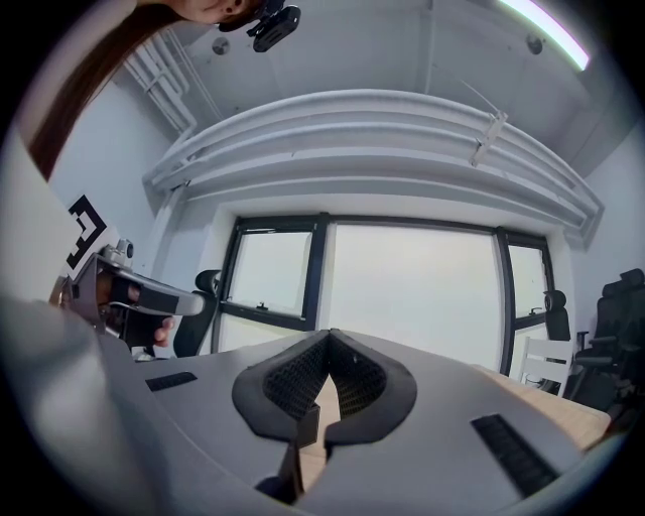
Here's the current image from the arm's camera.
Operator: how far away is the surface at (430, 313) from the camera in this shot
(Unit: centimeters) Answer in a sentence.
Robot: The depth of the surface at (430, 313) is 96.6 cm.
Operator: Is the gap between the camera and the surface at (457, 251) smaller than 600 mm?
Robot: No.
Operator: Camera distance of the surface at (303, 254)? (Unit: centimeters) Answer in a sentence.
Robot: The distance between the lens and the surface at (303, 254) is 124.1 cm.
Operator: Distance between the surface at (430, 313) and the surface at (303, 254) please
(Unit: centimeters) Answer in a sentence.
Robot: A straight line from the surface at (430, 313) to the surface at (303, 254) would be 109.1 cm long.
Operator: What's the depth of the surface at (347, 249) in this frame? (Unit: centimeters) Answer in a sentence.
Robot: Seen from the camera, the surface at (347, 249) lies at a depth of 121.7 cm.
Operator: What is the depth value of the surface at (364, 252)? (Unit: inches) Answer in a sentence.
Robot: From the lens, the surface at (364, 252) is about 46.7 in away.
